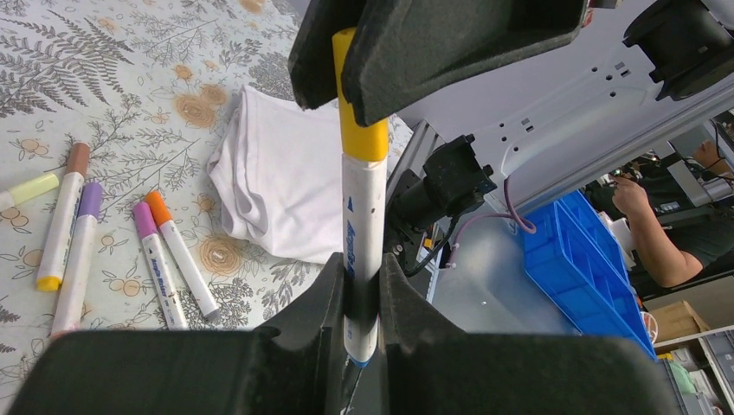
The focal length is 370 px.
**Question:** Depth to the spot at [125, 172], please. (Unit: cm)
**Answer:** Looks like 32.1 cm.

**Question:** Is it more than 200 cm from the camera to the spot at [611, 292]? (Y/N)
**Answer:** N.

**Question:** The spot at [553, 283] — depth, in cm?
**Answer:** Close to 73.2 cm.

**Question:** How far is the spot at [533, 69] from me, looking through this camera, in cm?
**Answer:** Depth: 68.2 cm.

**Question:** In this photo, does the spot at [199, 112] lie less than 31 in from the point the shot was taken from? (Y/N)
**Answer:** Y.

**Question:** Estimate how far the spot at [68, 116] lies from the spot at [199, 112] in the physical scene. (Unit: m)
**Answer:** My estimate is 0.121 m.

